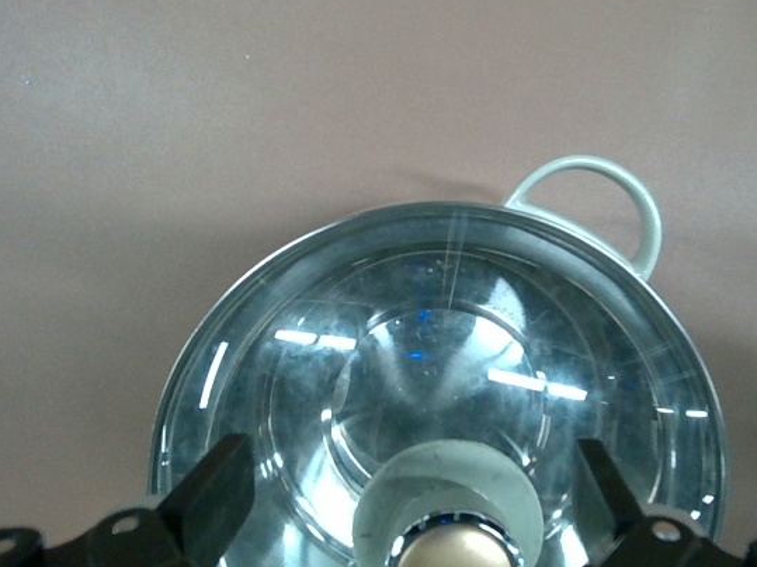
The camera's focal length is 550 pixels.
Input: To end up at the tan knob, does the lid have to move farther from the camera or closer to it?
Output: closer
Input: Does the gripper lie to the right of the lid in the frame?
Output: yes
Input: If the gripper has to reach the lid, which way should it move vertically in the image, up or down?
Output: up
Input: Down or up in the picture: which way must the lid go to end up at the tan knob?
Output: down
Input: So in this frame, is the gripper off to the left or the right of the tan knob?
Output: left
